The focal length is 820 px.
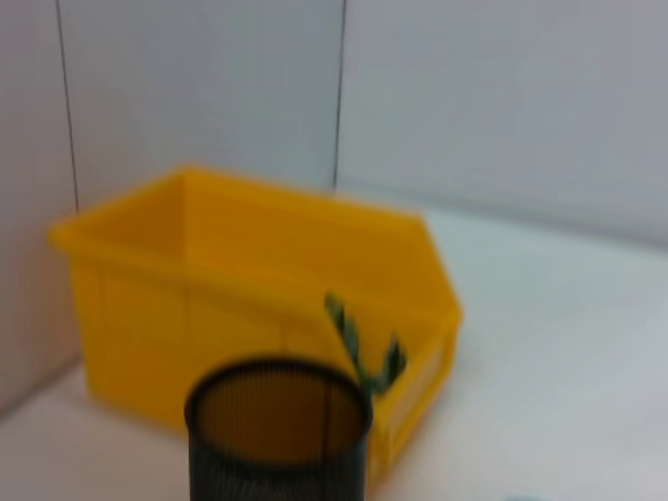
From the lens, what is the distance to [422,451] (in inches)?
20.90

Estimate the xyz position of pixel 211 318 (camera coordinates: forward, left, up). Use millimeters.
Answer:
(459, 69, -38)

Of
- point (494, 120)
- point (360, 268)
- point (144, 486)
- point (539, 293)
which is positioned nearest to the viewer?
point (144, 486)

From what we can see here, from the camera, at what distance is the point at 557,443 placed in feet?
1.797

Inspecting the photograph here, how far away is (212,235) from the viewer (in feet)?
1.976

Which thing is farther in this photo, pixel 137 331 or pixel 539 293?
pixel 539 293

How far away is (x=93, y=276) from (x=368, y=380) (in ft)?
0.612

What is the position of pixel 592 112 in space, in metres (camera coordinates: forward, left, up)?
(0.805, -0.245, 0.132)

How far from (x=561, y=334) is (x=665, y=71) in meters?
0.270

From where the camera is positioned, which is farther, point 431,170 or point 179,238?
point 431,170

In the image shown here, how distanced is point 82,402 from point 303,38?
418 millimetres

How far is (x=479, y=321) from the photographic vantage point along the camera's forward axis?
2.285 ft

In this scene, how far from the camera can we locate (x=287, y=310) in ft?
1.410

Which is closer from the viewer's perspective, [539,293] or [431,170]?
[539,293]

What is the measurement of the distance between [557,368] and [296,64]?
0.377 m

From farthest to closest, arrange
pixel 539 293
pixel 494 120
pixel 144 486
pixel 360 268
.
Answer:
pixel 494 120 → pixel 539 293 → pixel 360 268 → pixel 144 486

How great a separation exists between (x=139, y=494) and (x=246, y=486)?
0.543 ft

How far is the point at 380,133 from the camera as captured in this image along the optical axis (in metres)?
0.895

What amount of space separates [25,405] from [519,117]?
537 millimetres

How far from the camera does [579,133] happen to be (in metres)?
0.818

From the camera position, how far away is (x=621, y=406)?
59.0 centimetres

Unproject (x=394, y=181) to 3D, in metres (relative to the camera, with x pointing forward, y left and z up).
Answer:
(0.911, -0.066, 0.076)

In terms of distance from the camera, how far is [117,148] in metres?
0.579
